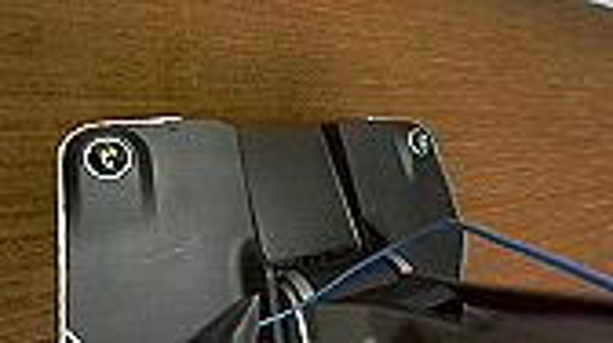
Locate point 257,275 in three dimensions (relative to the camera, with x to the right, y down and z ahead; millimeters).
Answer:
(-65, 139, 441)

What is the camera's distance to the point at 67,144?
16.24 inches

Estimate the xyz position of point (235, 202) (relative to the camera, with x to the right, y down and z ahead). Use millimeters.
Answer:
(-102, 45, 476)

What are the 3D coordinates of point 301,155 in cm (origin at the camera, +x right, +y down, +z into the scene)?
(-1.0, -2.9, 60.0)

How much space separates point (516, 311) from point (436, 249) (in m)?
0.374

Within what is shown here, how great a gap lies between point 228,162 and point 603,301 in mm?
427

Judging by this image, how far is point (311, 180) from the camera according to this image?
1.916ft

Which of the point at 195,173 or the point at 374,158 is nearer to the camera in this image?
the point at 195,173

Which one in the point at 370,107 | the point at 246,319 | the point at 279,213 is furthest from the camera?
the point at 370,107

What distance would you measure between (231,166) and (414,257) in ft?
1.146

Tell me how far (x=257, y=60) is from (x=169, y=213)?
41.8cm

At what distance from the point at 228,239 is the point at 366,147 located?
0.997 feet

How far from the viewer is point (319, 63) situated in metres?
0.760

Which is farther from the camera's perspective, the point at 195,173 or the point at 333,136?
the point at 333,136

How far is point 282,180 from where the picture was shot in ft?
1.840

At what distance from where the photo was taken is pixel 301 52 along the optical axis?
30.00 inches

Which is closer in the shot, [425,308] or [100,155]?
[425,308]

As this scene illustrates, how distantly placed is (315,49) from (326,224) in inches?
17.36

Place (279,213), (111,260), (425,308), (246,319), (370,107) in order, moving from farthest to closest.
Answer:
(370,107), (279,213), (111,260), (425,308), (246,319)

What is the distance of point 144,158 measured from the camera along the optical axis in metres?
0.445

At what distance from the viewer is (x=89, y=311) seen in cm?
37.9

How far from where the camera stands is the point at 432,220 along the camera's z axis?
24.49 inches

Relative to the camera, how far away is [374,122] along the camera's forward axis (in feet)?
2.120
